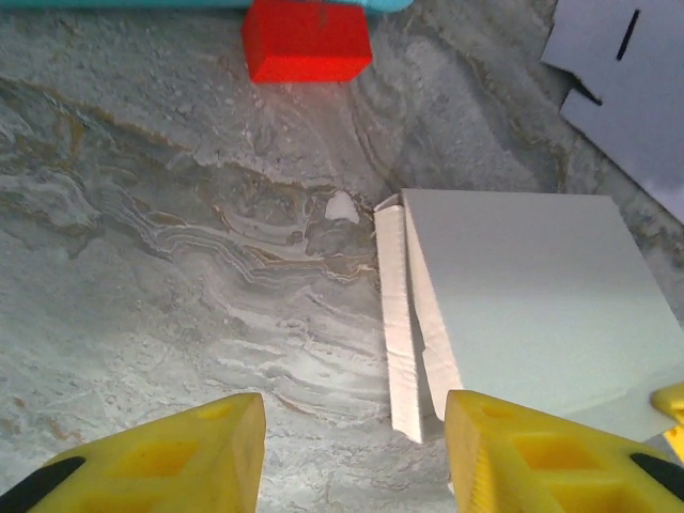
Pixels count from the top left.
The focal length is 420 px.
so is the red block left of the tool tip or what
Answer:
yes
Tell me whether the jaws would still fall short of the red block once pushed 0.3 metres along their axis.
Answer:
no
